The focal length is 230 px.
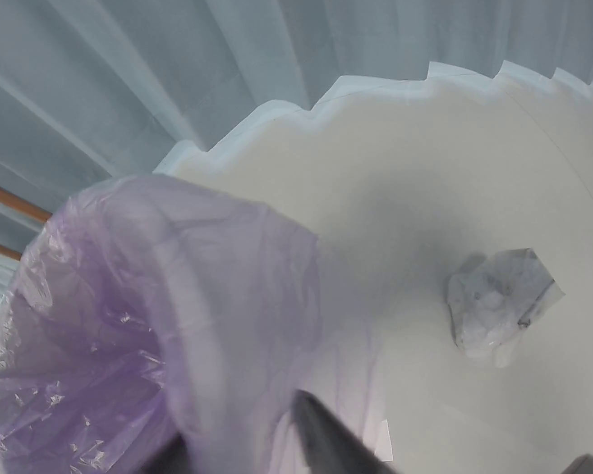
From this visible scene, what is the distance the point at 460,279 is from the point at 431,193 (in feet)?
0.432

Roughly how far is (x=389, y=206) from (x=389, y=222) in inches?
1.02

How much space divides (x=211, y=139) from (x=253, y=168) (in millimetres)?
109

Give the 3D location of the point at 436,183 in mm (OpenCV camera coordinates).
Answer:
(203, -83, 319)

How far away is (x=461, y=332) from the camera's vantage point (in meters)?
0.209

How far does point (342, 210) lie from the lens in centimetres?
33.7

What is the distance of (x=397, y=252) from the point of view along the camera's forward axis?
11.32 inches

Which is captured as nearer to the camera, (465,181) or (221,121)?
(465,181)

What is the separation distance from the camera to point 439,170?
1.073 ft

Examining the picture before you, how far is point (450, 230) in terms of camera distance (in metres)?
0.282

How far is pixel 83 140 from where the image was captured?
32.7cm

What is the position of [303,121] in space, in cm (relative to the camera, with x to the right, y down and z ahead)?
(1.8, -23.1, 45.5)

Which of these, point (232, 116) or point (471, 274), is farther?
point (232, 116)

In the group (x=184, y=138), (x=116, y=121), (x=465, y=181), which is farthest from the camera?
(x=184, y=138)

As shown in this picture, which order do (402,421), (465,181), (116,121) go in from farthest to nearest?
(116,121) > (465,181) > (402,421)

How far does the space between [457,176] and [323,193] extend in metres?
0.206

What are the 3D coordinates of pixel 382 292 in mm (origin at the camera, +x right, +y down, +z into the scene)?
(104, 64, 270)

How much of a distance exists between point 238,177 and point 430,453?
500 millimetres

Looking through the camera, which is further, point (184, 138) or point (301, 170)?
point (184, 138)

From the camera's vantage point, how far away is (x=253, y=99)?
1.496ft

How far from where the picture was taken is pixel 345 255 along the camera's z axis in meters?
0.304

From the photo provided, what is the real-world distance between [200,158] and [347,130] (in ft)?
1.045

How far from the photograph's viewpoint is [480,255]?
257 mm
